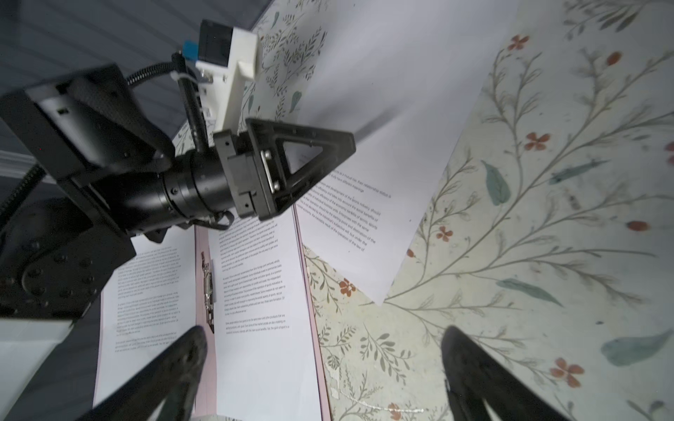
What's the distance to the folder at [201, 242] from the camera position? roughly 44.8 cm
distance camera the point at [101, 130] roughly 16.0 cm
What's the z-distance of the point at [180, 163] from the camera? roughly 20.0 cm
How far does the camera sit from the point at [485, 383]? roughly 7.2 cm
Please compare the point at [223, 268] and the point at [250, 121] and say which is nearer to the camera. the point at [250, 121]
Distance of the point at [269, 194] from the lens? roughly 16.4 cm
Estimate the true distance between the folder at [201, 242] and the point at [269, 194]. roughly 35.2 cm
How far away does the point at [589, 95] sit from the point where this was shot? roughly 15.4 cm
